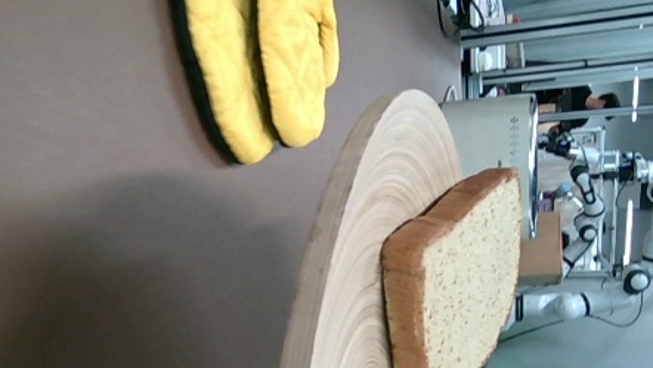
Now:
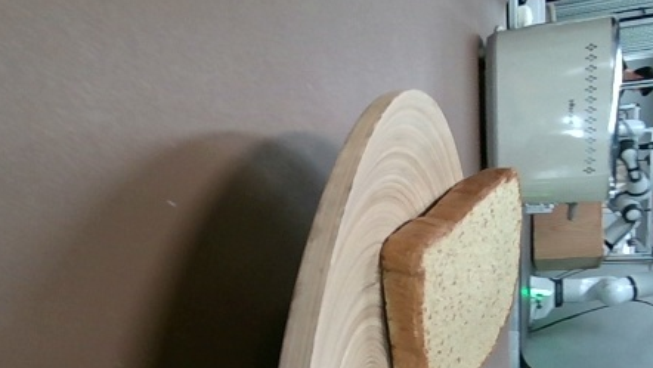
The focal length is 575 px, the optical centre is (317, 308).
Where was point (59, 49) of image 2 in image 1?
[183, 236]
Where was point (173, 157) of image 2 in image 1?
[220, 268]
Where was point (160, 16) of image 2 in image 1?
[216, 205]
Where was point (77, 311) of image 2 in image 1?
[187, 340]
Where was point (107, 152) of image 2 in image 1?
[197, 273]
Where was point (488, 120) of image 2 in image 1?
hidden
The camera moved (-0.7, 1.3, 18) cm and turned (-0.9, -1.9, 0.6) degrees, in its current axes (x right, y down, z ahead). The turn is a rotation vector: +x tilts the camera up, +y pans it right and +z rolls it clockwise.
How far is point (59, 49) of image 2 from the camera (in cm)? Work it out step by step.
In image 1: (183, 236)
Lens distortion: small
Corrected for the turn = (183, 236) rotated by (0.9, 1.9, -0.6) degrees = (202, 229)
Disparity in y = 229 - 49 = 180 px
Pixels from centre = 229 - 308 = -79 px
Depth = (focal length × move down - pixels from centre × move ahead) / disparity = (575 × 1.3 - (-79) × 18) / 180 = (747.5 - (-1422)) / 180 = 2169.5 / 180 = 12.1 cm
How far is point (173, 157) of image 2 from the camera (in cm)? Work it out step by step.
In image 1: (220, 268)
Lens distortion: small
Corrected for the turn = (220, 268) rotated by (0.9, 1.9, -0.6) degrees = (239, 260)
Disparity in y = 260 - 157 = 103 px
Pixels from centre = 260 - 308 = -48 px
Depth = (focal length × move down - pixels from centre × move ahead) / disparity = (575 × 1.3 - (-48) × 18) / 103 = (747.5 - (-864)) / 103 = 1611.5 / 103 = 15.6 cm
